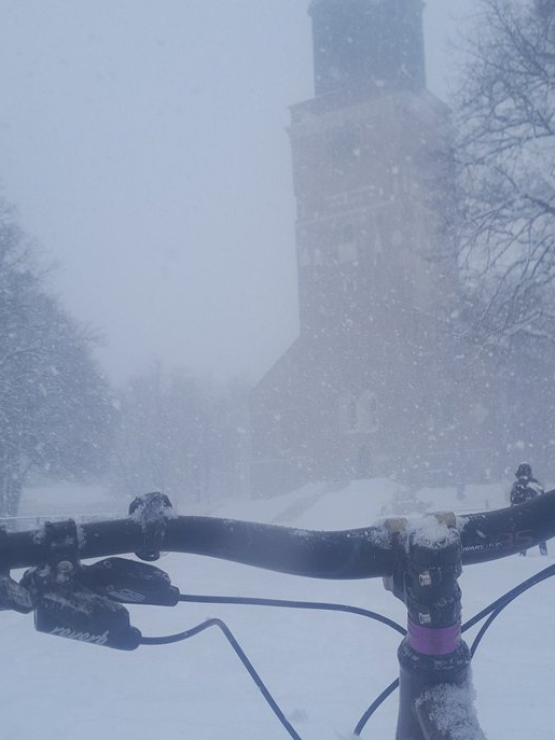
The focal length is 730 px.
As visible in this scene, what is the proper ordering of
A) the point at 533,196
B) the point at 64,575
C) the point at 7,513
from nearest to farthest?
the point at 64,575 < the point at 533,196 < the point at 7,513

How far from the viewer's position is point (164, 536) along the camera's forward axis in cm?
146

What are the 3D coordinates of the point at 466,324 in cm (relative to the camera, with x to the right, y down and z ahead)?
(432, -104, 1631)

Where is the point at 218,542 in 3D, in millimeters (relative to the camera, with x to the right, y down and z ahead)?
(-117, 353, 1514)

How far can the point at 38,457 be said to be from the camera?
89.1 feet

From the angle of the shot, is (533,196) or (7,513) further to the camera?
(7,513)

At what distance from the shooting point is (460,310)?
1648 centimetres

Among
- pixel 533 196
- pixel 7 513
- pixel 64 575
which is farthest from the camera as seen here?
pixel 7 513

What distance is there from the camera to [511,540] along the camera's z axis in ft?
4.84

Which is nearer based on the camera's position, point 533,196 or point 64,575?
point 64,575

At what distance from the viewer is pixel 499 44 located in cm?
1508

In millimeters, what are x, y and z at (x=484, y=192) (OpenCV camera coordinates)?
(4449, -3816, 15292)

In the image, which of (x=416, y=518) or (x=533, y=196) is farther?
(x=533, y=196)

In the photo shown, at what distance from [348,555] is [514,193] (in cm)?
1505

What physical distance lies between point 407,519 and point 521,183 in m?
15.3

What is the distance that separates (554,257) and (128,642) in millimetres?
15317

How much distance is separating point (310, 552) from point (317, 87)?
154 feet

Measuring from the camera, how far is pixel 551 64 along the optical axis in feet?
47.8

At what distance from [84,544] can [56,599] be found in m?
0.11

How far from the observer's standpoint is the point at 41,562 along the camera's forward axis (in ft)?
4.43

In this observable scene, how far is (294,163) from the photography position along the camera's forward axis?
45.5m

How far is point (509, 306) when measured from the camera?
15322 millimetres

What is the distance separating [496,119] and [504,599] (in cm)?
1528
